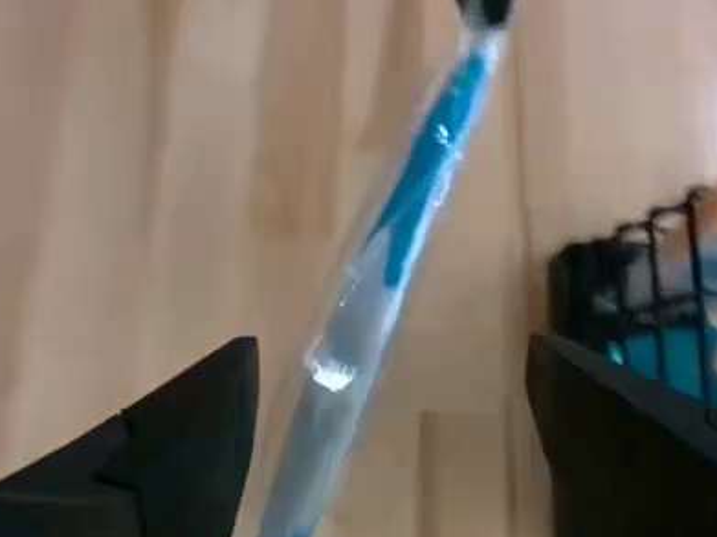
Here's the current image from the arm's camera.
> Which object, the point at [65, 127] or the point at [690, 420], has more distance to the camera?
Probably the point at [65, 127].
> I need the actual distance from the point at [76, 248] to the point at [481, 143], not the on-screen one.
I get 8.3 inches.
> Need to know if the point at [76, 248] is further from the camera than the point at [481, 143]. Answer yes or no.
No
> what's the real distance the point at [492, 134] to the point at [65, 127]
They're about 8.6 inches apart.
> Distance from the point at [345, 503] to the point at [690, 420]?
Best guess: 8.6 inches.
